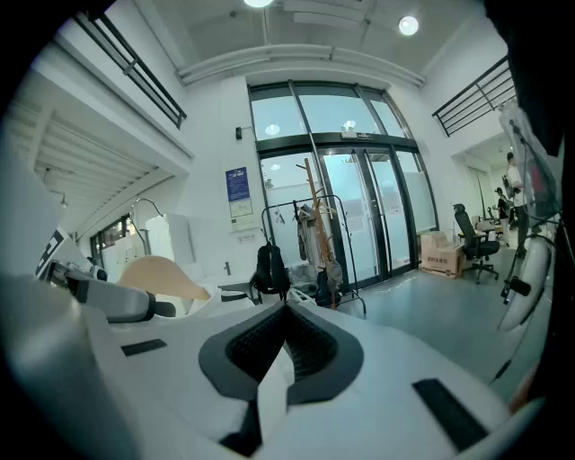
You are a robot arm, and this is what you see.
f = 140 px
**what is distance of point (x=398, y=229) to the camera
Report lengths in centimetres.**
209.0

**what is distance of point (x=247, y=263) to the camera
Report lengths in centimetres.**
169.2

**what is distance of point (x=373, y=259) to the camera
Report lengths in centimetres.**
207.6

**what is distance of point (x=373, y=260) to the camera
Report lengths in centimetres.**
207.6

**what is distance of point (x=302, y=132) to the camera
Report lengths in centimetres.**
203.2

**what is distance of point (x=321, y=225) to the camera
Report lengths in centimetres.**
101.9

